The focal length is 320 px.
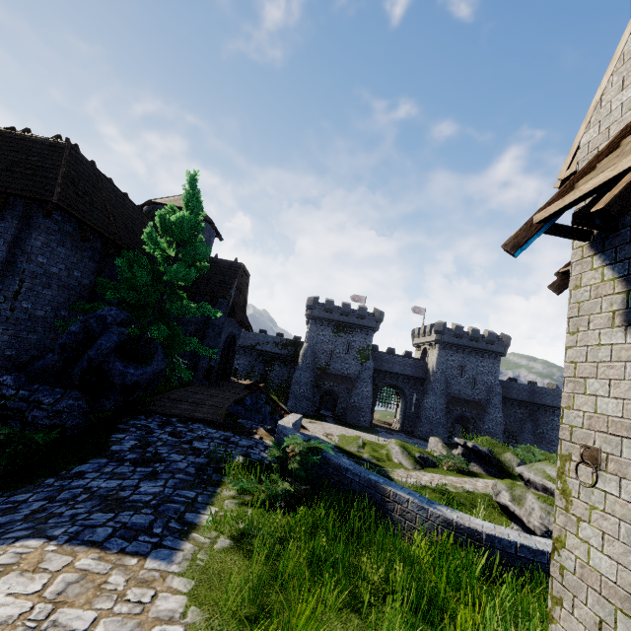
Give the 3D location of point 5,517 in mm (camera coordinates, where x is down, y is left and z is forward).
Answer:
(3093, 4757, 4840)

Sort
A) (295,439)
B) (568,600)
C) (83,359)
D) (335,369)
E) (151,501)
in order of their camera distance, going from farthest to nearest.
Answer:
1. (335,369)
2. (83,359)
3. (295,439)
4. (151,501)
5. (568,600)

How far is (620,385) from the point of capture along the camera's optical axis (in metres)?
3.20

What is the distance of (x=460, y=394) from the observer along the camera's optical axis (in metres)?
47.0

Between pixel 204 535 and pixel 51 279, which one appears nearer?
pixel 204 535

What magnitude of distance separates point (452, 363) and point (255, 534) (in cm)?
4826

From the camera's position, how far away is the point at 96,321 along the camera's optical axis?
988 cm

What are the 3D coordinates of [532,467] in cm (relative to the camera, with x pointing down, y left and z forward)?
(573, -818, 1188)

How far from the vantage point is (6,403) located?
8.54 metres

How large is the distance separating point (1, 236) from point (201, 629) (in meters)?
11.9

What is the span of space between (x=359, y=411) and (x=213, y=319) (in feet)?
100

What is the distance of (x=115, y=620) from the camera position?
290cm

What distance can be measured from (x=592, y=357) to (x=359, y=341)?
44228 mm

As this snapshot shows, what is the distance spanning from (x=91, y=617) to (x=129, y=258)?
37.1 ft

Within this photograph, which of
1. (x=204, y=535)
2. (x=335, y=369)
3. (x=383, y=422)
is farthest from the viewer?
(x=383, y=422)

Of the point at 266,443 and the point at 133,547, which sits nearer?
the point at 133,547

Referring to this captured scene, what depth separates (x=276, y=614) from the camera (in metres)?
3.08

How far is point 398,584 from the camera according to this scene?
13.0 ft

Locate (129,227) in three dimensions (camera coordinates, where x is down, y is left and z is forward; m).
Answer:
(-4.13, 8.69, 14.76)

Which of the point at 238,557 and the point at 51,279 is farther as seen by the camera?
the point at 51,279

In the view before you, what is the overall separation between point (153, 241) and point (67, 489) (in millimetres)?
9270

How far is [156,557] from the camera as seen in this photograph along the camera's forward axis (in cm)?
382

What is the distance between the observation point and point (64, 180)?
10.5 metres
